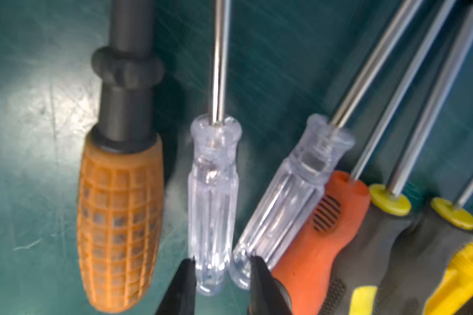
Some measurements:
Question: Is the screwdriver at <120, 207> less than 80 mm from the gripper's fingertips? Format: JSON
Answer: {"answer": true}

